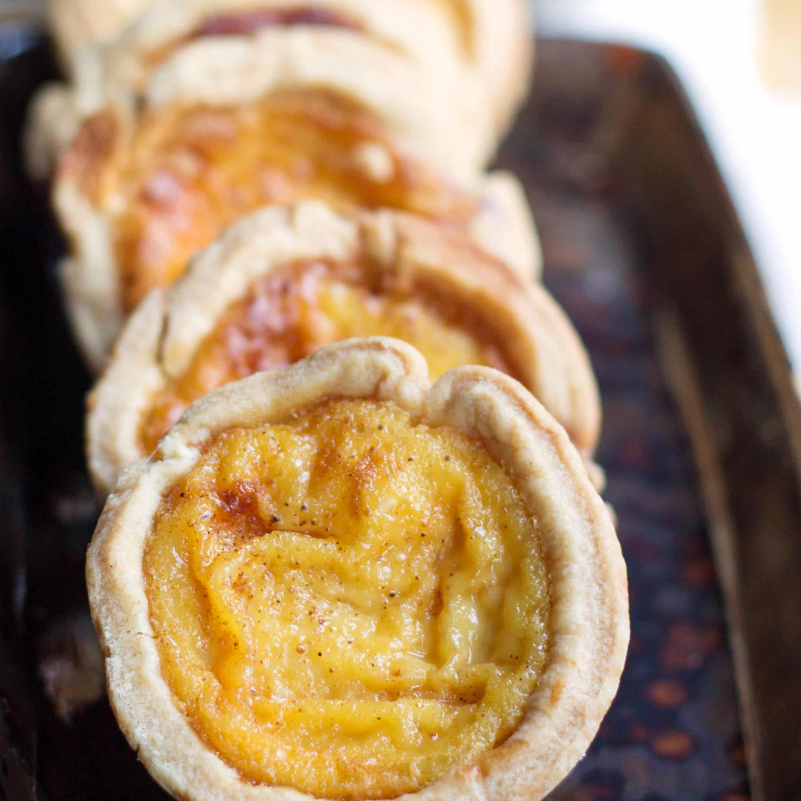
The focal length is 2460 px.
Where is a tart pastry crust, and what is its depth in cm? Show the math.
Location: (567, 624)
Endpoints: (112, 690), (615, 543)
Apparent size = √((615 − 112)² + (690 − 543)²) = 524 px
Real size ≈ 6.9 cm
Distance = focal length × real size ÷ apparent size = 2460 × 6.9 ÷ 524 = 32.4 cm
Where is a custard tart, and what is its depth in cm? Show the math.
Location: (362, 605)
Endpoints: (100, 628), (622, 581)
Apparent size = √((622 − 100)² + (628 − 581)²) = 524 px
Real size ≈ 7.1 cm
Distance = focal length × real size ÷ apparent size = 2460 × 7.1 ÷ 524 = 33.3 cm
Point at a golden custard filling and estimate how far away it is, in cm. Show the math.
Location: (347, 601)
Endpoints: (158, 516), (537, 681)
Apparent size = √((537 − 158)² + (681 − 516)²) = 413 px
Real size ≈ 5.6 cm
Distance = focal length × real size ÷ apparent size = 2460 × 5.6 ÷ 413 = 33.4 cm
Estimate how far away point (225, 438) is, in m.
0.340
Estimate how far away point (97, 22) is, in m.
0.459
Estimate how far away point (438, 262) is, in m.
0.369
